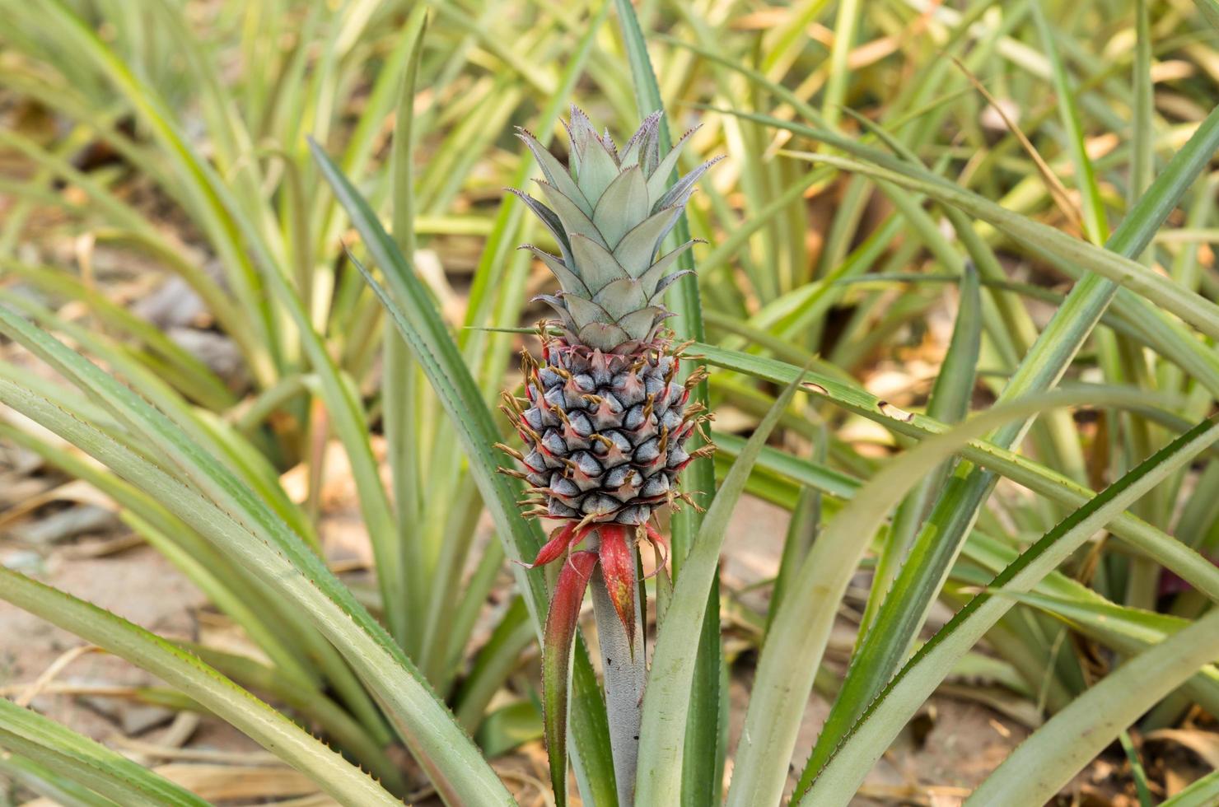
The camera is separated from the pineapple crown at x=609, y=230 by 842 millimetres.
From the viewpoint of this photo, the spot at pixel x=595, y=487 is 845 millimetres away.
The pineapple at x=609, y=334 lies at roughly 850 millimetres from the camera.
